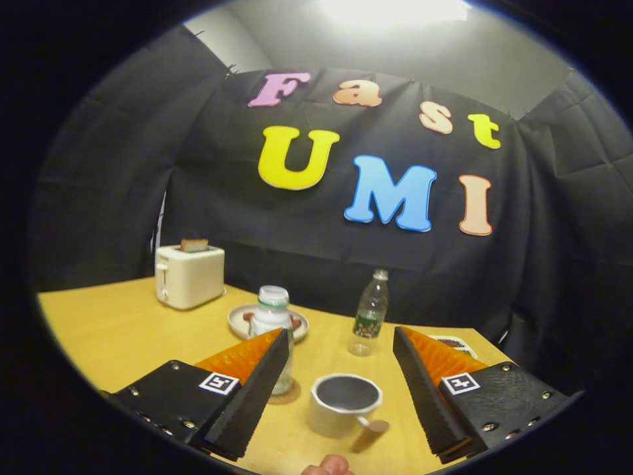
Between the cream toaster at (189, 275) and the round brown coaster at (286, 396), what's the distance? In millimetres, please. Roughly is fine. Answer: about 401 mm
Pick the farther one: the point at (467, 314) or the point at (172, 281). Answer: the point at (467, 314)
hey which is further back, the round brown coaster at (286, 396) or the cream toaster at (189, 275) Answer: the cream toaster
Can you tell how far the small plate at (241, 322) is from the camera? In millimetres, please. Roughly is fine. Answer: about 473 mm
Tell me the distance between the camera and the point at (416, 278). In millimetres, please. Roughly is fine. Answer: about 748 mm
